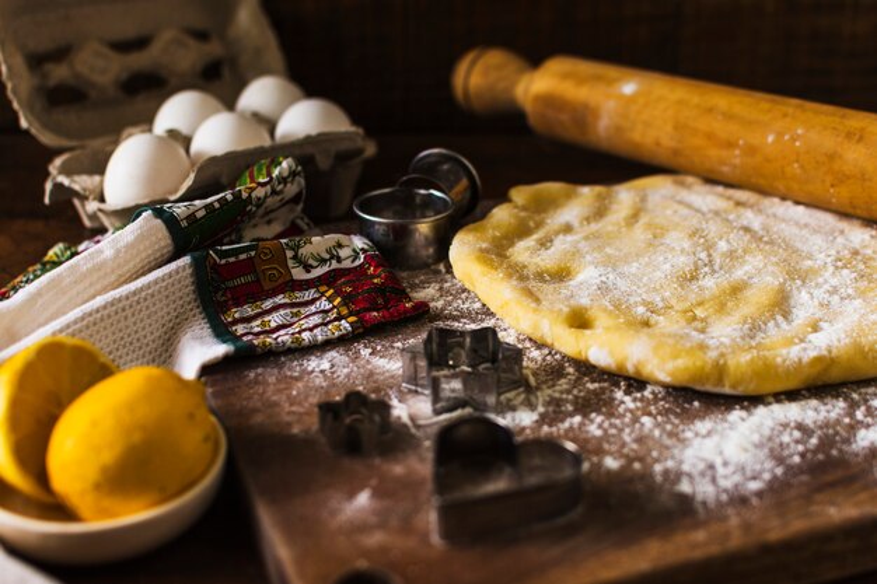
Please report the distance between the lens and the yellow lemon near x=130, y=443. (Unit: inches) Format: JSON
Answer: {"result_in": 23.6}
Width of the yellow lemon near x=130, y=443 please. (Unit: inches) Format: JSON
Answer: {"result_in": 2.1}
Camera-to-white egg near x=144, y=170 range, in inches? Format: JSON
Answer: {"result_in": 32.3}
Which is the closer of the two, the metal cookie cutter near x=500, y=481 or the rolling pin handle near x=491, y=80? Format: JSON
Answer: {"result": "metal cookie cutter"}
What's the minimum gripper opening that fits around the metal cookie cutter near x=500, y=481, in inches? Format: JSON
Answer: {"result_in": 2.4}
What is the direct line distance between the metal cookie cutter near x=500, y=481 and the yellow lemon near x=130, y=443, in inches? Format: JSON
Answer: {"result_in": 6.0}
